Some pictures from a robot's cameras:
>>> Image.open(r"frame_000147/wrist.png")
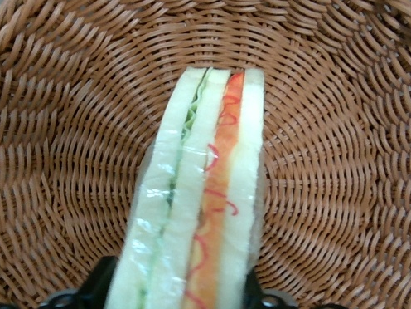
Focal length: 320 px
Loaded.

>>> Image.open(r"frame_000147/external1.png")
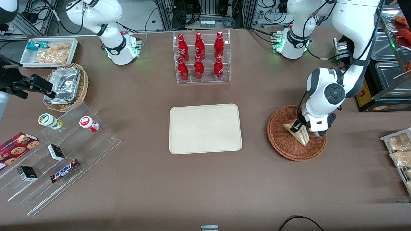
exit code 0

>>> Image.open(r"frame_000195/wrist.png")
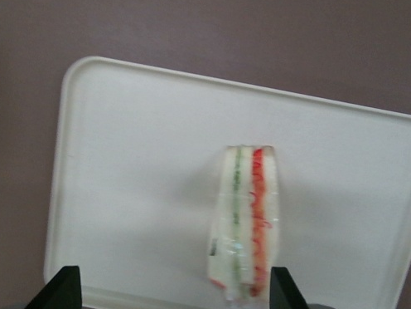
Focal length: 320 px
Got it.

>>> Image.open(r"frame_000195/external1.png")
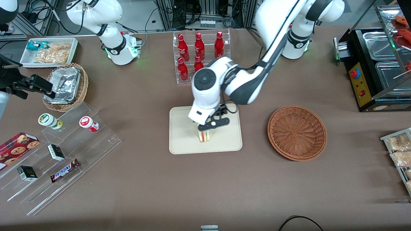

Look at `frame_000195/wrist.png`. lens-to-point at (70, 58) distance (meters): 0.323
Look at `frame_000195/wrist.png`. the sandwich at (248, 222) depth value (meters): 0.314
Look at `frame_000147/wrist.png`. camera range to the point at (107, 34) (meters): 0.197
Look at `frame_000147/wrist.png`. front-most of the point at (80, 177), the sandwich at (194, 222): sandwich at (194, 222)
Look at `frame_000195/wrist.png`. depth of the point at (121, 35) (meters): 0.319
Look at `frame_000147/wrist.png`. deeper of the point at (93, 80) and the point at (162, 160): point at (93, 80)
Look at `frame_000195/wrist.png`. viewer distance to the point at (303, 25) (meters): 0.312
